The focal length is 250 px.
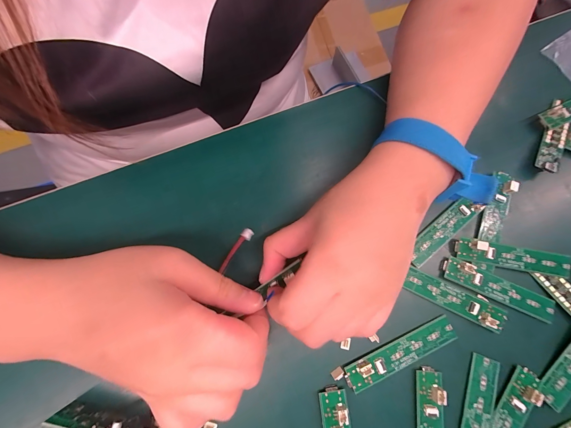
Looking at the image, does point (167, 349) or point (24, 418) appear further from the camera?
point (24, 418)

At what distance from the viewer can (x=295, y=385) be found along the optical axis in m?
0.17

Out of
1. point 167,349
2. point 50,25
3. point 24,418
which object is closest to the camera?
point 167,349

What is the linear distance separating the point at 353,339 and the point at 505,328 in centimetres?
10.9

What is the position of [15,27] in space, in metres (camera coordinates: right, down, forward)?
(-0.132, -0.091, 0.123)

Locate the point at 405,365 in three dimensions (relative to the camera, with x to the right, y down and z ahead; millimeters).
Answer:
(82, 104, 172)

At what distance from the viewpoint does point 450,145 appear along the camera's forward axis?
155mm

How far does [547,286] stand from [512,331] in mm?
46

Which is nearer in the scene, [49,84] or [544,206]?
[49,84]

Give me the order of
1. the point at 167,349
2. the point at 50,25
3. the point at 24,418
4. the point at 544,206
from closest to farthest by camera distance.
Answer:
1. the point at 167,349
2. the point at 50,25
3. the point at 24,418
4. the point at 544,206

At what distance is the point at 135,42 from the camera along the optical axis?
14.7 cm

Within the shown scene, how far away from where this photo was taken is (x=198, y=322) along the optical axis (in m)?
0.12

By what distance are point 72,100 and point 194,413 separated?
18.5cm

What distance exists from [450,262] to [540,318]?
0.07 m

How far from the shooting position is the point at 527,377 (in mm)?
170

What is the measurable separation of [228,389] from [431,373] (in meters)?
0.14

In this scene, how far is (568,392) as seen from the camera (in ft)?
0.55

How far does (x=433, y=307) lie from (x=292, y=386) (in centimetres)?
11.5

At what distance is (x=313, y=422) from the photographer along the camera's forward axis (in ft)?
0.54

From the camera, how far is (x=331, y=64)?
26.99 inches

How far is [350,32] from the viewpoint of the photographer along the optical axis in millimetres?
737

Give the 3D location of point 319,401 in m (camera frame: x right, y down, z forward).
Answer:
(0.022, 0.123, 0.164)

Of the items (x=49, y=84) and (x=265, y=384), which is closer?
(x=49, y=84)
